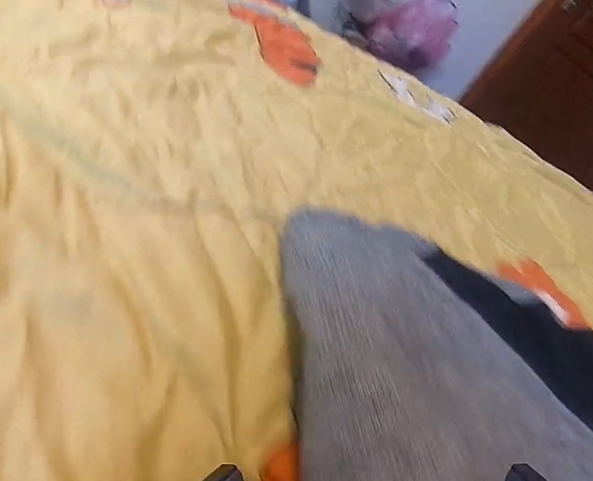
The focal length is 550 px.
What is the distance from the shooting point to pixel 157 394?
15.9 cm

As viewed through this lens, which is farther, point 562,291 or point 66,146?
point 562,291

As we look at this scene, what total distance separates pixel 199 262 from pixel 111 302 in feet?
0.150

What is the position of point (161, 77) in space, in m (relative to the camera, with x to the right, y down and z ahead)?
(-0.082, -0.100, 0.313)

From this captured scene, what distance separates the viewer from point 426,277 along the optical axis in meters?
0.234

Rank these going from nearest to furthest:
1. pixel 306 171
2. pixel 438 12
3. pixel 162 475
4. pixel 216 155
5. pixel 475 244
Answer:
pixel 162 475
pixel 216 155
pixel 306 171
pixel 475 244
pixel 438 12

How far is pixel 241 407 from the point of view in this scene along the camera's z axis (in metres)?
0.169

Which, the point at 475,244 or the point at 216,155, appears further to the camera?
the point at 475,244

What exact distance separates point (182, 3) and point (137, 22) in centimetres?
6.4

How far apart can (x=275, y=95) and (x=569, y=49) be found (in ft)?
7.184

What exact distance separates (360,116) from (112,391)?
32.9 cm

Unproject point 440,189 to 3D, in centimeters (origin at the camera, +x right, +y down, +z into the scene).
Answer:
(10.9, -4.1, 40.8)

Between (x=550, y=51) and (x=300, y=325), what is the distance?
2354mm

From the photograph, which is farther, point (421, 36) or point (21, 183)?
point (421, 36)

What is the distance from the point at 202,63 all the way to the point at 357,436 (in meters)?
0.289

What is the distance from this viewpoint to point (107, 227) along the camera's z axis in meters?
0.202

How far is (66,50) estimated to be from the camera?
281 millimetres

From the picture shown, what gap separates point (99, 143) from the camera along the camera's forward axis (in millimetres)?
236

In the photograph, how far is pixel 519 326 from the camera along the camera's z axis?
0.246m

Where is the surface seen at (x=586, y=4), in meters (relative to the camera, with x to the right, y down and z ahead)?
(1.165, -1.075, 1.945)

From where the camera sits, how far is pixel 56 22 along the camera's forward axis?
0.300m

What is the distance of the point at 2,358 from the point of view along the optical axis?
0.139 metres

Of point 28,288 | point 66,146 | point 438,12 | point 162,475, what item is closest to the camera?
point 162,475
